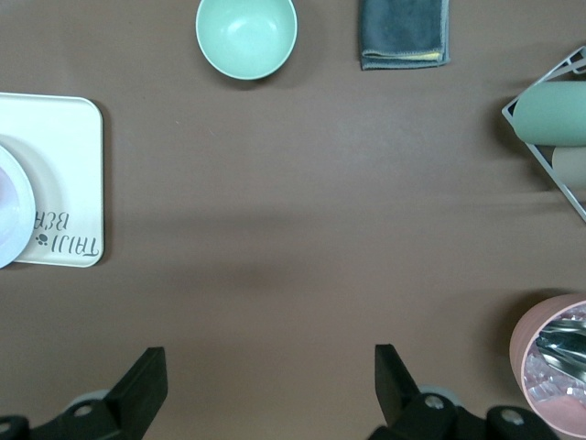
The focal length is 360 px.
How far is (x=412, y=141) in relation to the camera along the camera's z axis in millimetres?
522

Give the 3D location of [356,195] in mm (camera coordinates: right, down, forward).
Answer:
(93, -39, 537)

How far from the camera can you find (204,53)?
47.7 centimetres

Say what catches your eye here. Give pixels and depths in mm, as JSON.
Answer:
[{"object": "plate", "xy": [9, 206], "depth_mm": 569}]

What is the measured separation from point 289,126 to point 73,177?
0.351 m

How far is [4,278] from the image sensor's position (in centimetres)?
59.0

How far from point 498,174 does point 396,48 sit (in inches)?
9.34

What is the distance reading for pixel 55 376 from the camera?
0.610m

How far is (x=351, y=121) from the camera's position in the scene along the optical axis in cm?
52.3

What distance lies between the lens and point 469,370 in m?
0.565

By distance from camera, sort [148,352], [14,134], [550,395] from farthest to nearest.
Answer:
1. [14,134]
2. [550,395]
3. [148,352]

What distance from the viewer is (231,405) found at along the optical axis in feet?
1.968

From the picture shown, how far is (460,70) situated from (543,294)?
36.2 cm

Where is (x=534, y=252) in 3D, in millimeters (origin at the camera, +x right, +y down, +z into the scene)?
(362, 47, 533)

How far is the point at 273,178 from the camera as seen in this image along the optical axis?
21.32 inches

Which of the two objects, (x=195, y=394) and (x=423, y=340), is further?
(x=195, y=394)

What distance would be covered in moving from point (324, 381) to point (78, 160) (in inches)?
20.91
